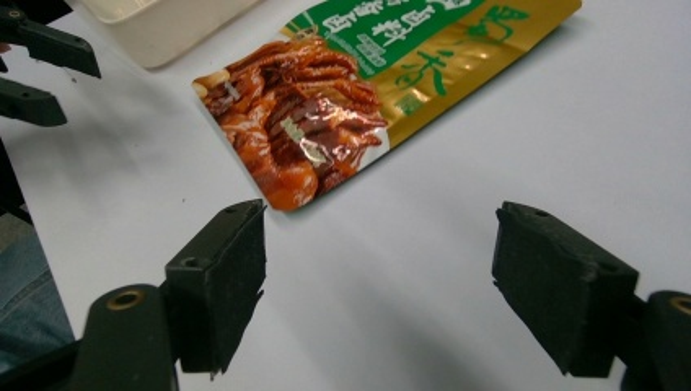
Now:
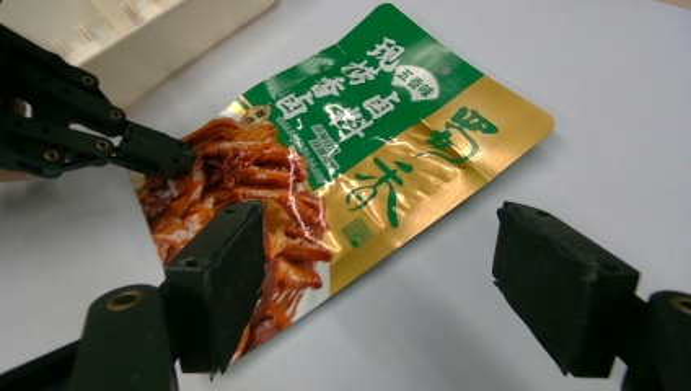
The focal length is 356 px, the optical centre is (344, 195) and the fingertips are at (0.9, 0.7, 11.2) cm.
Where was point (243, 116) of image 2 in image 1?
[293, 35]
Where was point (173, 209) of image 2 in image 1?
[236, 109]
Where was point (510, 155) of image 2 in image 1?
[543, 31]
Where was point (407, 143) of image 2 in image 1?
[446, 36]
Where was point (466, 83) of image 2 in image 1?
out of view
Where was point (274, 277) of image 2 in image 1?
[336, 143]
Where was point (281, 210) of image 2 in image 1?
[337, 93]
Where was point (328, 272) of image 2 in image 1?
[386, 133]
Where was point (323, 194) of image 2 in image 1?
[374, 82]
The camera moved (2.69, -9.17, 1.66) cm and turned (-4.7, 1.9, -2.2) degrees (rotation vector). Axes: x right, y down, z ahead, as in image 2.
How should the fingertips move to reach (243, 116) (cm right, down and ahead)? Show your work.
Match in image 1: (293, 35)
Lens distortion: small
With the camera's turn undone = (293, 35) rotated by (4.7, -1.9, 2.2) degrees = (286, -5)
Shift in y = -5 - 116 = -121 px
Pixels from centre = -5 - 195 = -200 px
Depth = (focal length × move down - pixels from centre × move ahead) / shift = (356 × (-9.17) - (-200) × 1.66) / (-121) = (-3264.52 - (-332)) / (-121) = -2932.52 / (-121) = 24.2 cm
Right of the camera = (x - centre x) × depth / focal length = (243 - 344) × 24.2 / 356 = -6.9 cm
Down from the camera = (y - centre y) × depth / focal length = (116 - 195) × 24.2 / 356 = -5.4 cm
From the fingertips = (right, down, depth) - fingertips = (-6.9, -5.4, 24.2) - (0.9, 0.7, 11.2) = (-7.8, -6.1, 13.0) cm
Is that point where the fingertips would close? no
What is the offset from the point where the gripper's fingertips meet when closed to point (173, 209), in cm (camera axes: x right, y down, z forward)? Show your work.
Match in image 1: (236, 109)
Lens distortion: small
With the camera's turn undone = (236, 109) rotated by (4.7, -1.9, 2.2) degrees = (224, 72)
Shift in y = 72 - 209 = -137 px
Pixels from centre = 72 - 195 = -123 px
Depth = (focal length × move down - pixels from centre × move ahead) / shift = (356 × (-9.17) - (-123) × 1.66) / (-137) = (-3264.52 - (-204.18)) / (-137) = -3060.34 / (-137) = 22.3 cm
Right of the camera = (x - centre x) × depth / focal length = (173 - 344) × 22.3 / 356 = -10.7 cm
Down from the camera = (y - centre y) × depth / focal length = (209 - 195) × 22.3 / 356 = 0.9 cm
From the fingertips = (right, down, depth) - fingertips = (-10.7, 0.9, 22.3) - (0.9, 0.7, 11.2) = (-11.6, 0.2, 11.1) cm
Is that point where the fingertips would close? no
